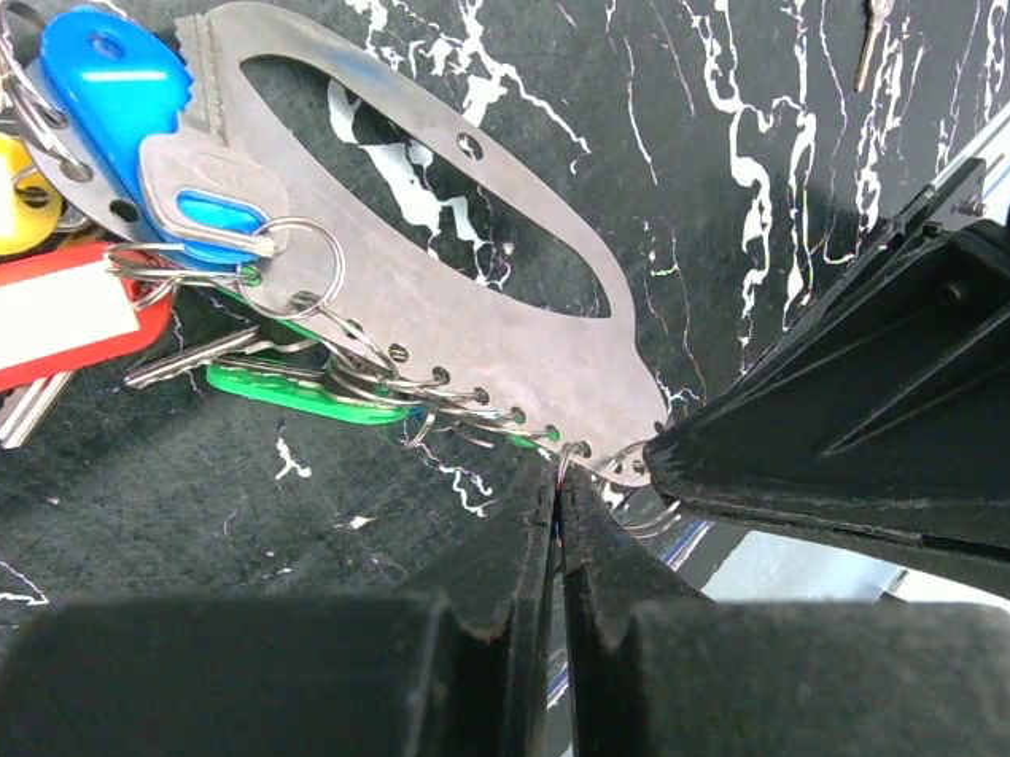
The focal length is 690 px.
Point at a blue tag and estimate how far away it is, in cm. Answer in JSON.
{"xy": [116, 75], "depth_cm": 11.4}
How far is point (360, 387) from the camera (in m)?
0.147
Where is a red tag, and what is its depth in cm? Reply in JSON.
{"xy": [15, 322], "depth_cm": 12.1}
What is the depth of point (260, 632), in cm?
3.2
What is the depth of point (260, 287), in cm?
12.5
